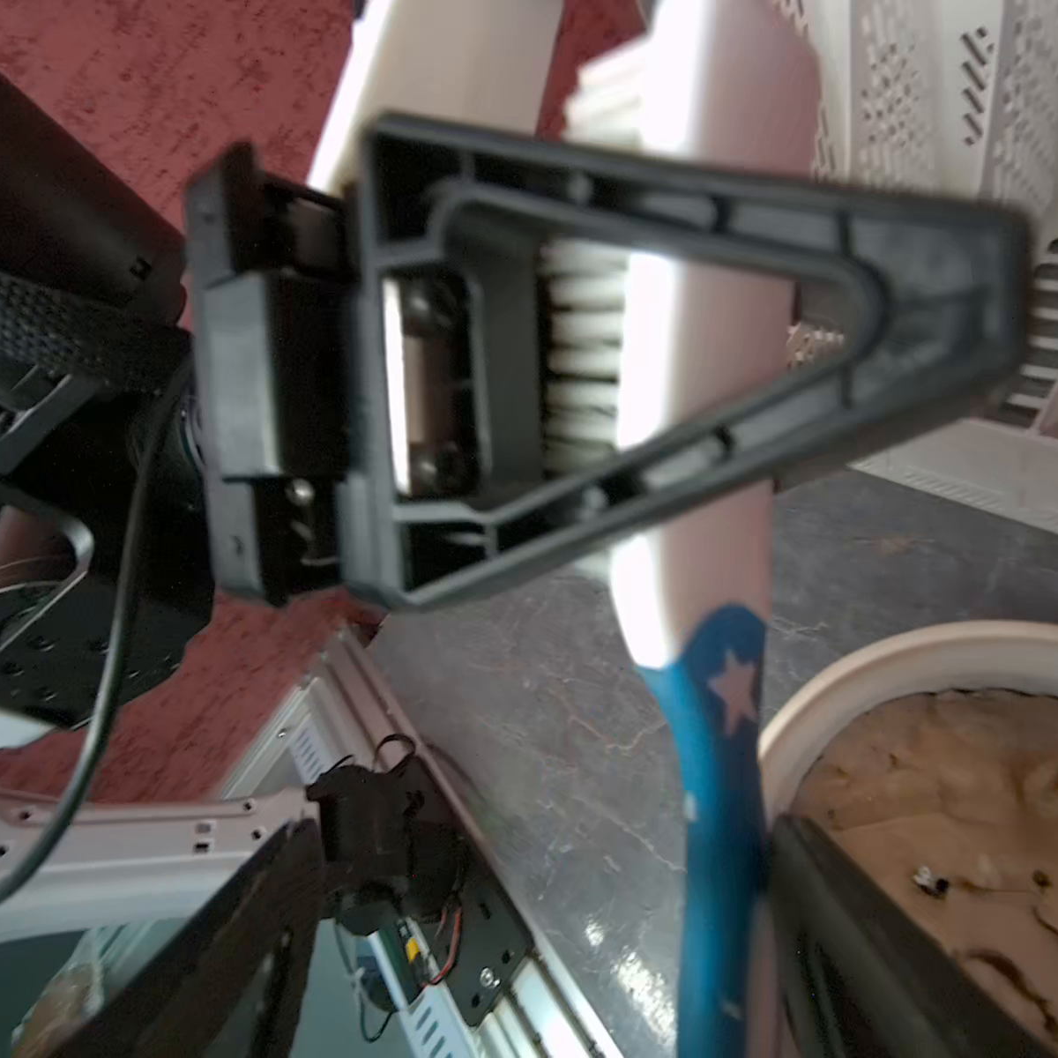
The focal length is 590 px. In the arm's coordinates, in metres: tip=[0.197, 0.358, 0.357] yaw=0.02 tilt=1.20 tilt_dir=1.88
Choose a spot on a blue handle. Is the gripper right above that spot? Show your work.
Blue handle: pixel (714, 696)
Going straight down, the gripper lands at: (906, 961)
Offset right in the image ≈ 0.033 m (measured in the arm's xy plane; from this camera angle, the point appears left of the landing spot)
Offset up in the image ≈ 0.017 m
Image right, in the arm's axes = (cos(yaw), sin(yaw)) = (cos(0.02), sin(0.02)) = (1.000, 0.020)
Image up, in the arm's axes = (-sin(yaw), cos(yaw)) = (-0.020, 1.000)
Move = offset right · image right + offset up · image up = 0.033 · (1.000, 0.020) + 0.017 · (-0.020, 1.000) = (0.033, 0.018) m
Target = tip + move = (0.197, 0.358) + (0.033, 0.018) = (0.230, 0.376) m
Distance to move = √(0.033² + 0.018²) = 0.038 m
Lined up (within 0.02 m)? 0.038 ≥ 0.02, so no
